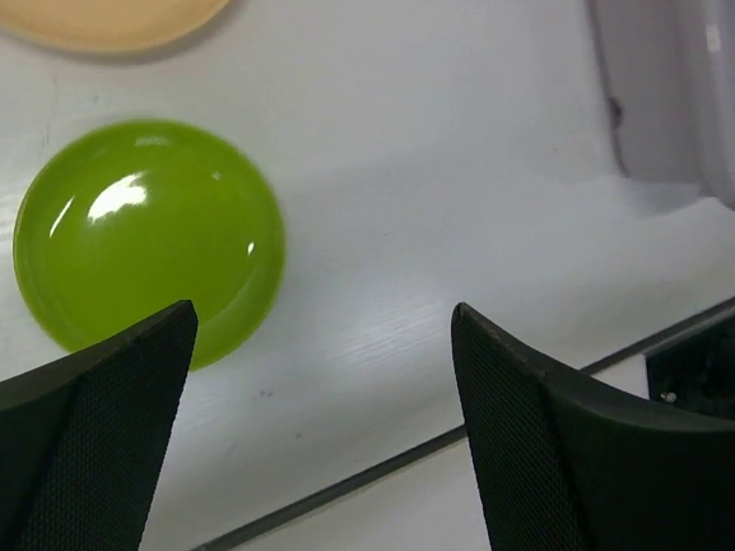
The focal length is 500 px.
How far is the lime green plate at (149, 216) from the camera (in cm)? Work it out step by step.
Real size ~ 15.3 cm
Opposite edges: (17, 221), (283, 260)
Apparent size = sqrt((283 - 17)**2 + (260 - 221)**2) = 269 px
Depth = focal length * real size / apparent size = 500 * 15.3 / 269 = 28.4 cm
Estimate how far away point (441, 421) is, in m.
0.395
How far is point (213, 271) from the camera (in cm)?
31.9
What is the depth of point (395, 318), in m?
0.373
